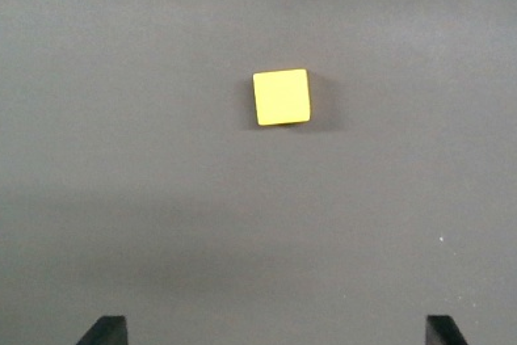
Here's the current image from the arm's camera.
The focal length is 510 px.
The block measures five centimetres across.
From where the picture was taken, the block is about forty-nine centimetres away.
